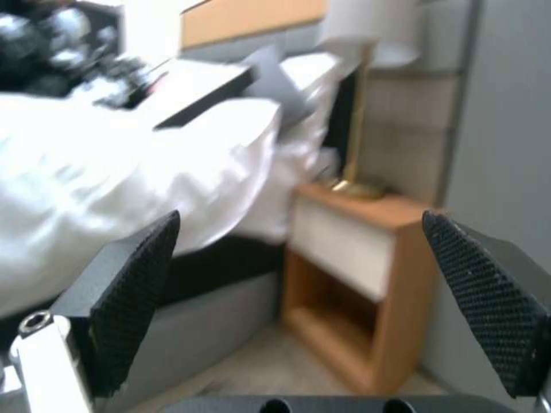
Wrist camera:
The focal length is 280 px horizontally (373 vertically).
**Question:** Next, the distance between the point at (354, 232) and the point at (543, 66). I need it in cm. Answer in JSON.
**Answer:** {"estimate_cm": 55.2}

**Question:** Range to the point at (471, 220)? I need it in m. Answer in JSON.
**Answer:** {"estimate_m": 0.833}

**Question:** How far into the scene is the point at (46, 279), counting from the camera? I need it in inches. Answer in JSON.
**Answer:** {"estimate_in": 20.7}

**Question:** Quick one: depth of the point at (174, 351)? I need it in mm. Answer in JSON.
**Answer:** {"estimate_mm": 751}

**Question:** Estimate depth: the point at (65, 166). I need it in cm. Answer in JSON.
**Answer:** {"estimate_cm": 49.3}

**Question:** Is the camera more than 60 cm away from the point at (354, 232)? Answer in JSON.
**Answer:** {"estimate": true}

